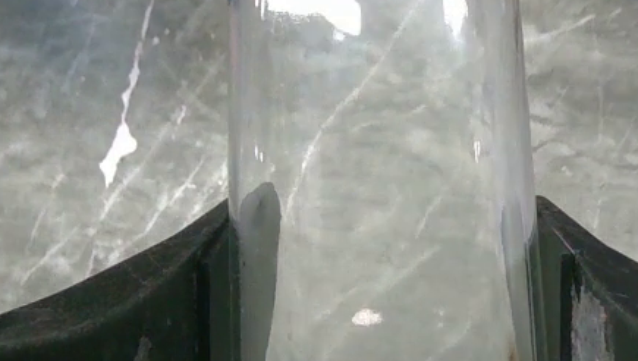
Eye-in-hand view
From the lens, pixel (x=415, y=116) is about 5.0 inches away.
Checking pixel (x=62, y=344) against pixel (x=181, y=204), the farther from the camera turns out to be pixel (x=181, y=204).
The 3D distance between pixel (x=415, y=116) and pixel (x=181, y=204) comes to 11.3 inches.
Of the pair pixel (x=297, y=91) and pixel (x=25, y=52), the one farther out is pixel (x=25, y=52).
